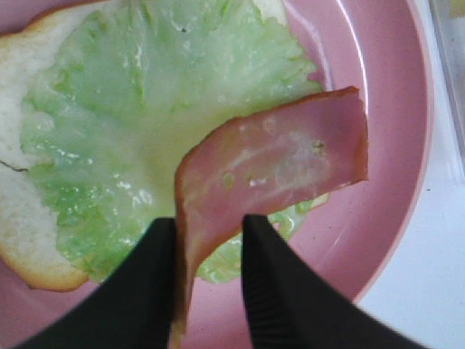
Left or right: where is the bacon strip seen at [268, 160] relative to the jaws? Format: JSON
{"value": "right"}

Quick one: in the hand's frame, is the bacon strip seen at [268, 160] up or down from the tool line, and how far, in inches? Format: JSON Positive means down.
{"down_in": -0.4}

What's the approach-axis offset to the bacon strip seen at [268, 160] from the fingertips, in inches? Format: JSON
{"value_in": 1.4}

